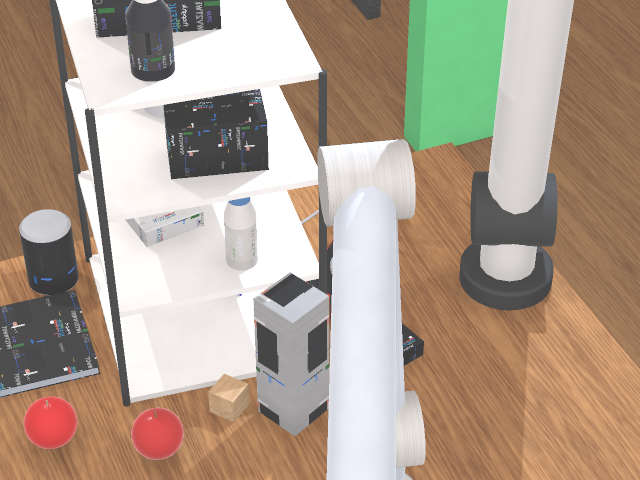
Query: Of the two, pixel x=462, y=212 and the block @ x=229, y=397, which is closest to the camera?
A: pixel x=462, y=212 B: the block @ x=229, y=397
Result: B
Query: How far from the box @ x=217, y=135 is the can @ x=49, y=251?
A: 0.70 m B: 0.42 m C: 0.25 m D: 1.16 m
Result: B
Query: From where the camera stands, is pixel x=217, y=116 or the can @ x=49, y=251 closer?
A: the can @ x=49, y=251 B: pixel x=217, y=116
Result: B
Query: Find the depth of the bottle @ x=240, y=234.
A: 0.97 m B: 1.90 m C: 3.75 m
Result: B
